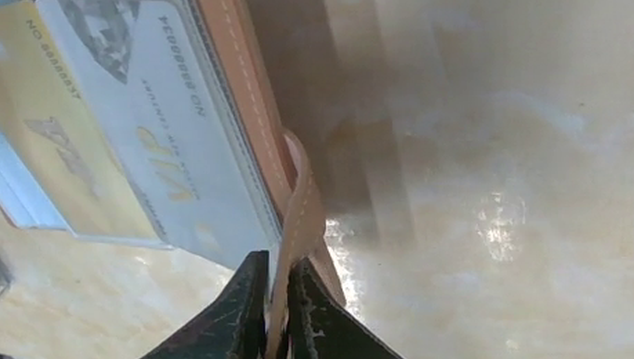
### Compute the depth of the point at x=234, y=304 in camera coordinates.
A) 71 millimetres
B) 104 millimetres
B) 104 millimetres

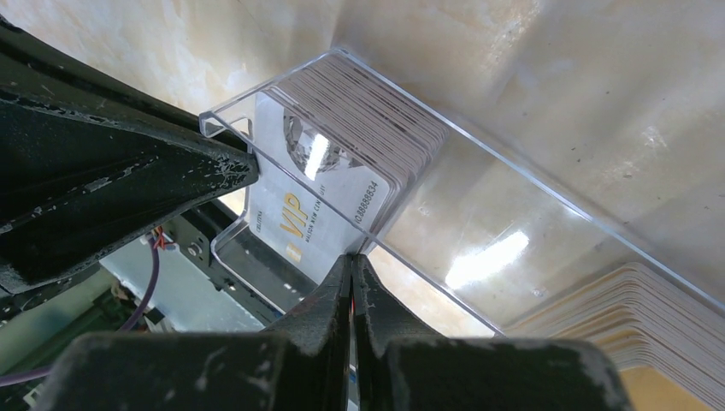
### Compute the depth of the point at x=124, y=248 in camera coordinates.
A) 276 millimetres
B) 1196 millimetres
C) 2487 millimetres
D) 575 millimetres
D) 575 millimetres

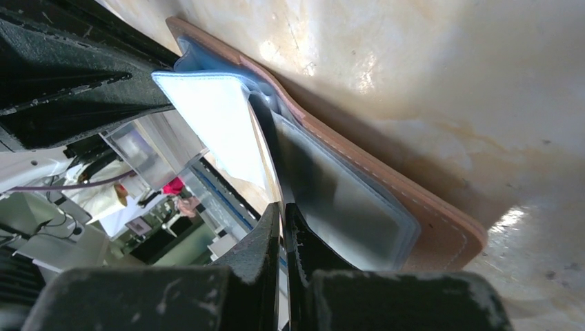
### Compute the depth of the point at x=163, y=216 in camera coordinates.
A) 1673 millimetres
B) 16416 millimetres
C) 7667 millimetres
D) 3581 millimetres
D) 3581 millimetres

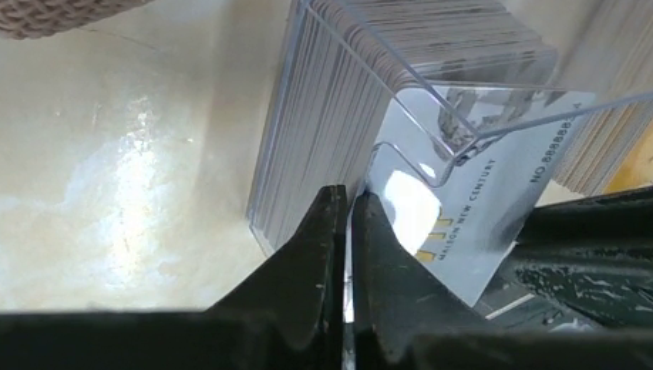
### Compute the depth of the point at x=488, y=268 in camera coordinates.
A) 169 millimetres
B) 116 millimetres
A) 169 millimetres

